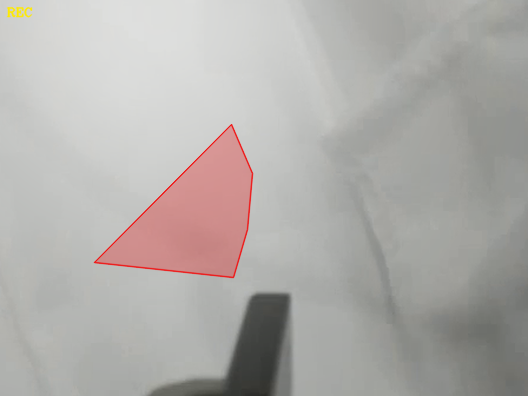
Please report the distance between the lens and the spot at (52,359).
around 25.0 cm

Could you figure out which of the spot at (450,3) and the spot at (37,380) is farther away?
the spot at (37,380)

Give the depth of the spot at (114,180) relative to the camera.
around 23.6 cm

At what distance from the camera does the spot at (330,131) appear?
around 21.9 cm

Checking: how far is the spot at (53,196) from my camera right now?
around 24.1 cm

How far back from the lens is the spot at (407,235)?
around 20.9 cm

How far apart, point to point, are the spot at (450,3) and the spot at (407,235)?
around 5.5 cm

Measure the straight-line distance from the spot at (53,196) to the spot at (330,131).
around 7.8 cm

